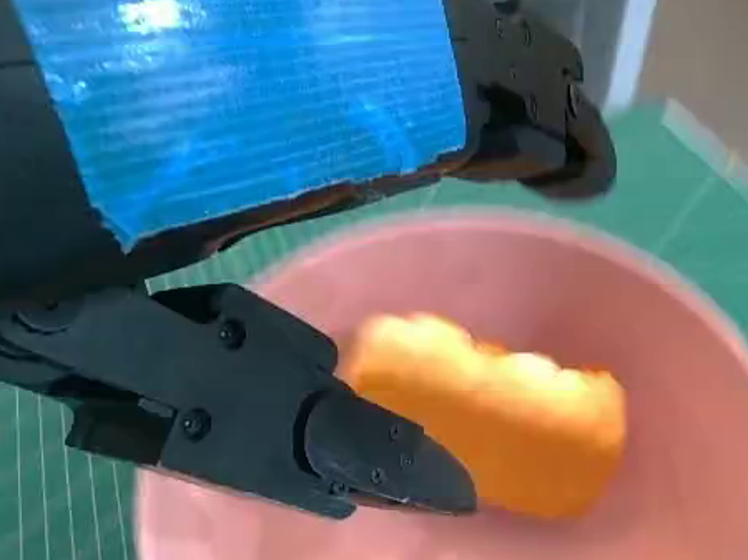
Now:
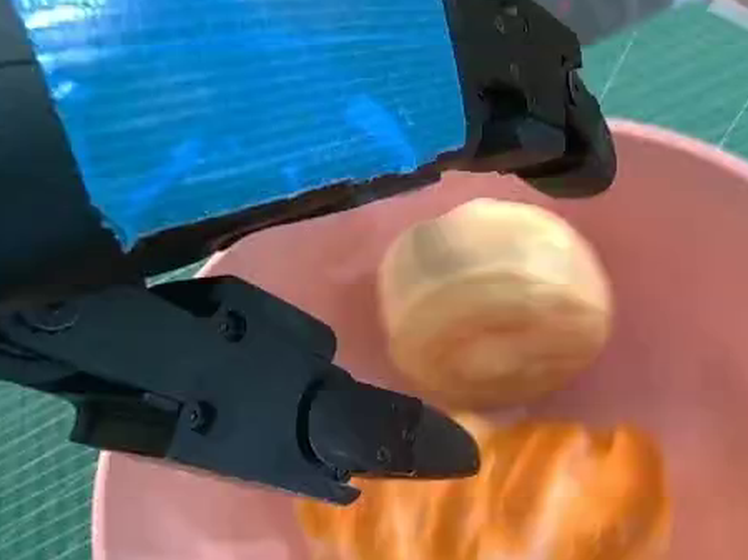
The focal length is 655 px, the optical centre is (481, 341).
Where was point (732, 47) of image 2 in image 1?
[673, 161]
